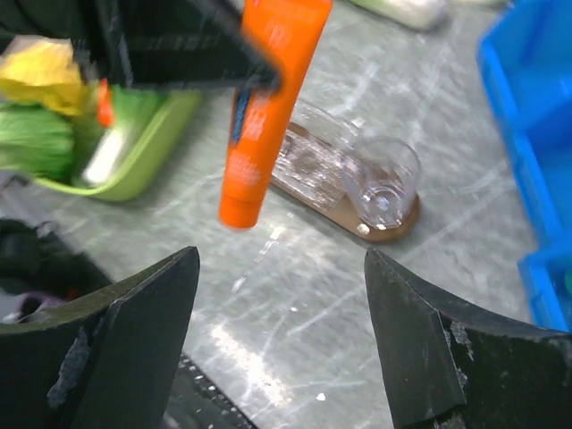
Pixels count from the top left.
How far from the camera would you say the surface at [99, 38] is?
[A] 0.289 meters [B] 0.183 meters
-> B
What's the camera depth reading for the surface at [219, 46]?
[A] 0.182 meters [B] 0.352 meters
-> A
What's the depth of the surface at [171, 394] in this frame?
[A] 0.231 meters [B] 0.449 meters
-> B
From the camera's point of view, is the surface at [298, 372] or the surface at [223, 264] farther away?
[A] the surface at [223, 264] [B] the surface at [298, 372]
-> A
how far the surface at [171, 394] from the surface at [223, 264]
[A] 0.102 meters [B] 0.180 meters
-> B
